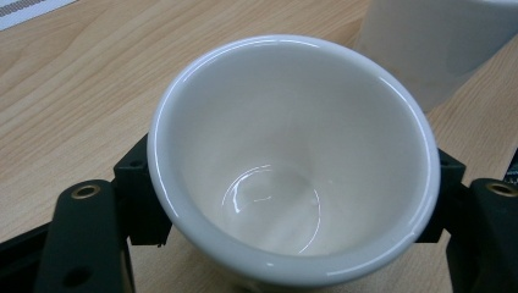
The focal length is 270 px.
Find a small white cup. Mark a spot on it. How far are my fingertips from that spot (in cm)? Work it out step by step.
Where the fingertips would meet: at (270, 135), depth ≈ 10.8 cm
Small white cup: at (293, 160), depth ≈ 11.6 cm
Ahead = object depth - fingertip depth = 11.6 - 10.8 = 0.8 cm
Right of the fingertips ≈ 1.0 cm
Down from the fingertips ≈ 1.1 cm
Total distance = √(ahead² + right² + down²) = √(0.8² + 1.0² + 1.1²) = 1.7 cm
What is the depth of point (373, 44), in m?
0.136
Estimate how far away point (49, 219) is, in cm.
11.4
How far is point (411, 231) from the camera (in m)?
0.064
